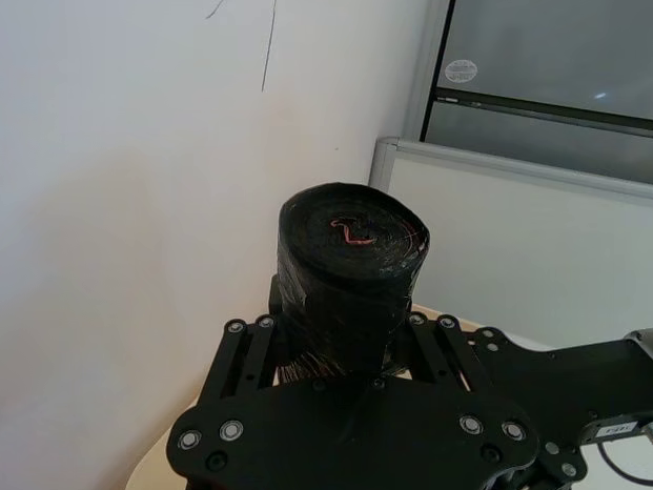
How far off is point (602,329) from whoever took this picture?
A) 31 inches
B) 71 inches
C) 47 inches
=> A
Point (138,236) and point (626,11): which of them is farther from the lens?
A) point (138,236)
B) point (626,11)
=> B
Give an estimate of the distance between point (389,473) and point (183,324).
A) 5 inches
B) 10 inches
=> B
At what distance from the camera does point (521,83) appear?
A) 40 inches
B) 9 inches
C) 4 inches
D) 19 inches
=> A
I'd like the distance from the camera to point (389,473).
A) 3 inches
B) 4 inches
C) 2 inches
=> B
